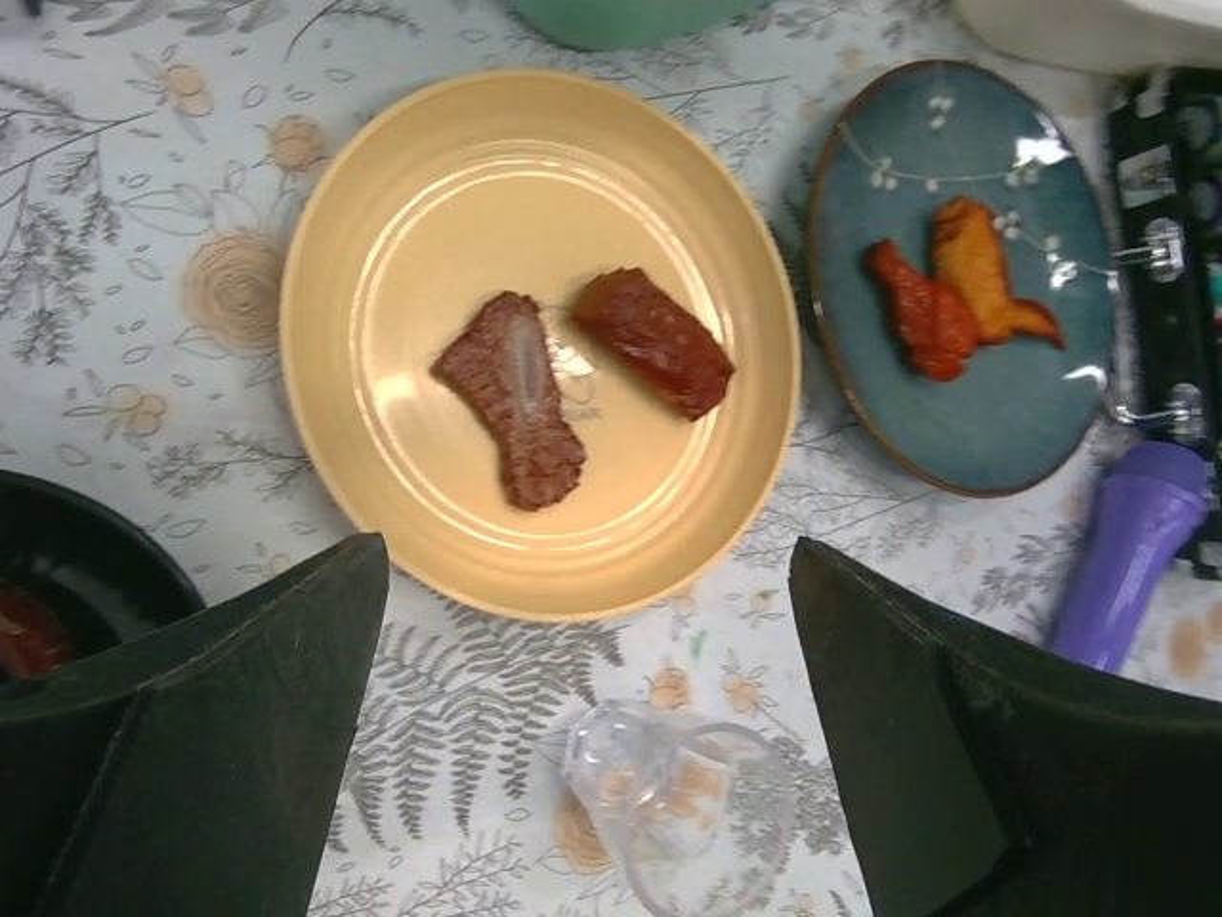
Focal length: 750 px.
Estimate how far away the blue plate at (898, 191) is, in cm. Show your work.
Real size: about 20.9 cm
Edges: (886, 74), (1039, 481)
Size in the image = sqrt((1039 - 886)^2 + (481 - 74)^2) = 435 px
Depth = focal length * real size / size in the image = 750 * 20.9 / 435 = 36.0 cm
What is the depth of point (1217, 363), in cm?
41.8
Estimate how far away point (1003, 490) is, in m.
0.359
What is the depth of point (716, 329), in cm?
32.0
